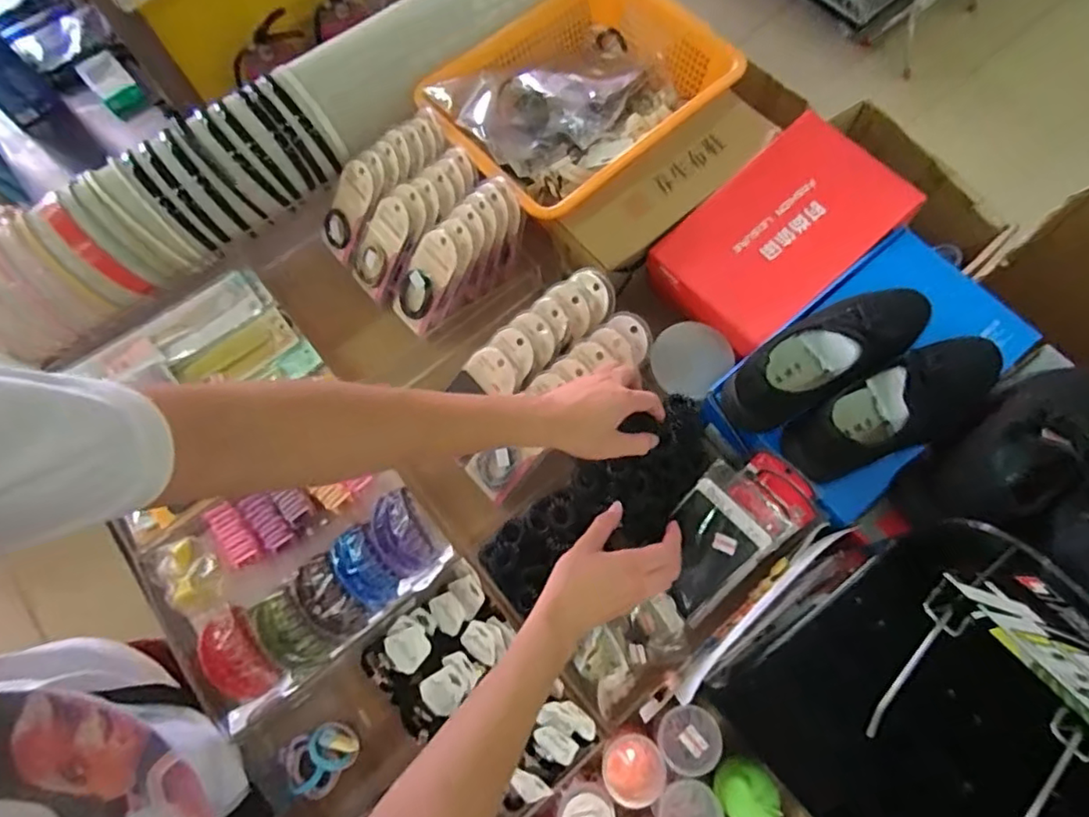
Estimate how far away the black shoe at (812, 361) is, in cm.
61.8
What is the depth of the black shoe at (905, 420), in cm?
58.3
